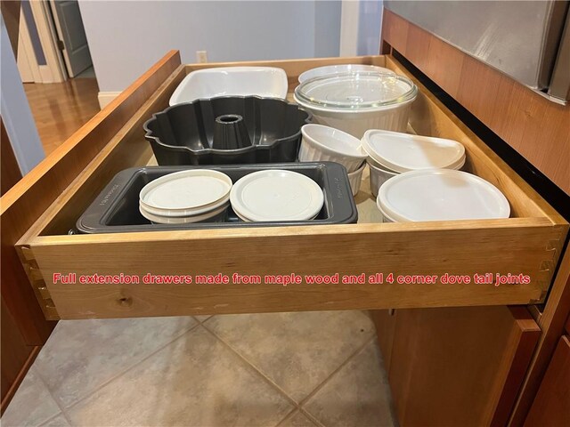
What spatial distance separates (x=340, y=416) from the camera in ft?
3.69

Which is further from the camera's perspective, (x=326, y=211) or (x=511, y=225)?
(x=326, y=211)

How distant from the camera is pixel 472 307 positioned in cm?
65

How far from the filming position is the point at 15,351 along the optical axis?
1.69 feet

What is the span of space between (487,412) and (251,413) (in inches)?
26.2

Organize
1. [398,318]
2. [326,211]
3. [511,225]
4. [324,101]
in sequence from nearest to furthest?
[511,225] → [326,211] → [324,101] → [398,318]

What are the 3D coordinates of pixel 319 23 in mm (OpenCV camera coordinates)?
(175, -972, 2326)

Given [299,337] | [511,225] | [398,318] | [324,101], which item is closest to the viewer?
[511,225]

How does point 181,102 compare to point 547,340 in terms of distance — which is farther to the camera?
point 181,102

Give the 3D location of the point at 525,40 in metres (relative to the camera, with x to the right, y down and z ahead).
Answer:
(0.25, -0.18, 0.48)

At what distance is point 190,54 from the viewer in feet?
7.98

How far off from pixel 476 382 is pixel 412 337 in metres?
0.29

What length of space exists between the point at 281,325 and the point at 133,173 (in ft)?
2.79

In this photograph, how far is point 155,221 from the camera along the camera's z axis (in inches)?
23.1

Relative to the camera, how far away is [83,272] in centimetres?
51

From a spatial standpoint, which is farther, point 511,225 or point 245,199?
point 245,199

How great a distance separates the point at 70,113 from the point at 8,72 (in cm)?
156

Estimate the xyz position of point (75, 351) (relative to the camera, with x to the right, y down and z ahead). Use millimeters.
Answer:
(-604, 399, 1312)

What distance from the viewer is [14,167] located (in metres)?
1.29

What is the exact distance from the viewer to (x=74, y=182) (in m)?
0.63

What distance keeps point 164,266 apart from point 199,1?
2.15 meters

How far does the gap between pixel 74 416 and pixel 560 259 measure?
1126mm

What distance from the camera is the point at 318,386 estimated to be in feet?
3.93
